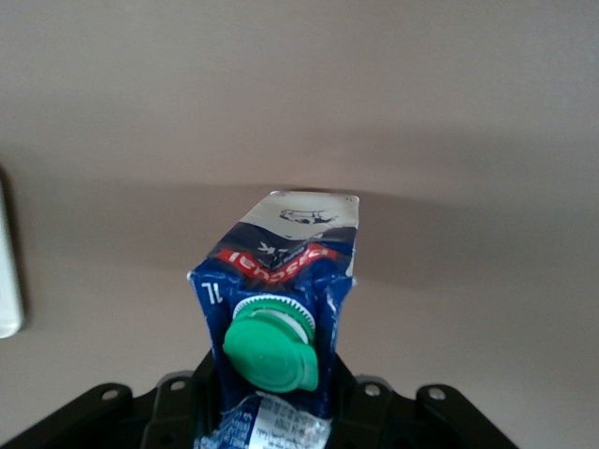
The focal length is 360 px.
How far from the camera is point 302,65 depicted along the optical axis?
0.978 ft

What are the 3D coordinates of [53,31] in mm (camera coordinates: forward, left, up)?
(297, 205, 161)

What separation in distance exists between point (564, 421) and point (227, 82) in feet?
1.768

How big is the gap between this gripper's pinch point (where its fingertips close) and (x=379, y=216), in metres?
0.212

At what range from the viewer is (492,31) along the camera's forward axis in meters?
0.282

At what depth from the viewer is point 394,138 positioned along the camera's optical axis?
317 millimetres

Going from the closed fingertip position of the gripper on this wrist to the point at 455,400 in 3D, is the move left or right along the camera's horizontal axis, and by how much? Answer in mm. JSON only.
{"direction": "right", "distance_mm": 55}

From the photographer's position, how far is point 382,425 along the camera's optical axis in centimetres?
10.3

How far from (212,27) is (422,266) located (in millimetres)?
288

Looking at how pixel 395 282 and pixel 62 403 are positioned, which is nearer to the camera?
pixel 395 282

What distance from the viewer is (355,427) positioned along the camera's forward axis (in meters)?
0.094

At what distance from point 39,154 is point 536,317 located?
1.722ft

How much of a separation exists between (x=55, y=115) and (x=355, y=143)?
0.271 meters

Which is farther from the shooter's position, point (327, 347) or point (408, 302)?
point (408, 302)

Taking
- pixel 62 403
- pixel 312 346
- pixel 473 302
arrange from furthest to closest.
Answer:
pixel 62 403
pixel 473 302
pixel 312 346

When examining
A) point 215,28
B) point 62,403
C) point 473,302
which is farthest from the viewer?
point 62,403

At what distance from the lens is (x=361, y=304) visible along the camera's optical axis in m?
0.385

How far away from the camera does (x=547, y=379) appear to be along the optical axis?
41.2cm

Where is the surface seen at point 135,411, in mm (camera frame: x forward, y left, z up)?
(108, 50, -56)

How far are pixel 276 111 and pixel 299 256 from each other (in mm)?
192

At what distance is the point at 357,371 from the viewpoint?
1.380ft

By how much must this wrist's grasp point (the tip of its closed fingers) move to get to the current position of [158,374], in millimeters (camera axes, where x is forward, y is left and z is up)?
(274, 163, -121)

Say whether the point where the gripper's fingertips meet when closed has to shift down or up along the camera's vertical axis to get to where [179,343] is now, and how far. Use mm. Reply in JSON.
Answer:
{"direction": "down", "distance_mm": 77}

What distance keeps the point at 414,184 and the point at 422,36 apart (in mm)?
122

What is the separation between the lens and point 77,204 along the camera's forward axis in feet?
1.167

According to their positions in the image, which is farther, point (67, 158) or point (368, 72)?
point (67, 158)

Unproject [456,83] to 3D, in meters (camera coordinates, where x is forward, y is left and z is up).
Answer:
(0.298, -0.128, 0.118)
